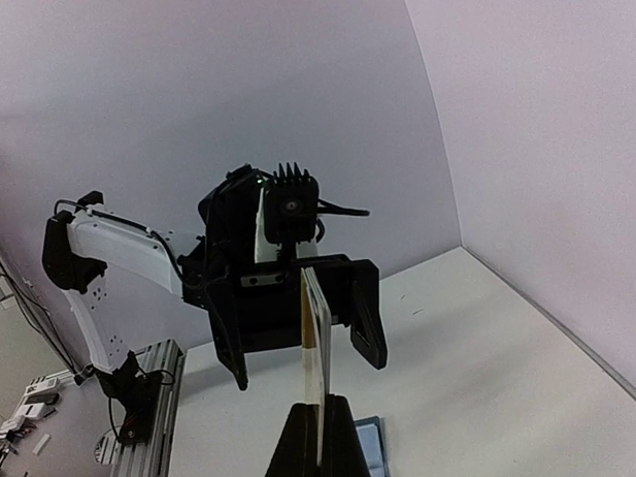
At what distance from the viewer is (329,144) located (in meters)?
0.702

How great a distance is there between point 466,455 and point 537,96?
0.497 meters

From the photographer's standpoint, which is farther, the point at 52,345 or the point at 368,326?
the point at 52,345

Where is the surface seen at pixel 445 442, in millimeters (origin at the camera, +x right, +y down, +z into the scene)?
(174, 275, 405)

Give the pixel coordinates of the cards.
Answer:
(314,329)

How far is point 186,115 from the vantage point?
623mm

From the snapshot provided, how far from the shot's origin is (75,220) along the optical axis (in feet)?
1.247

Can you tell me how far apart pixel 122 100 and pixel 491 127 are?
689 millimetres

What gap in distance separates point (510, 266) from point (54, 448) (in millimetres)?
1081

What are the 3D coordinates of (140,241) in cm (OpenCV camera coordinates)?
(-20.4, 0.3, 37.5)

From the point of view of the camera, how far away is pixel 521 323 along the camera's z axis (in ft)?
1.759

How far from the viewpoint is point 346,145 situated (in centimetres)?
71.1

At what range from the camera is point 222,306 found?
232 mm

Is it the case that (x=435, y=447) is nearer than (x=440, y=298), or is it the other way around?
(x=435, y=447)

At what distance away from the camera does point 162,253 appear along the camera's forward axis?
367mm

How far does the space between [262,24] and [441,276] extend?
63.5 centimetres

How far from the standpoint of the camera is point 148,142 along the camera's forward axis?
62.6 cm
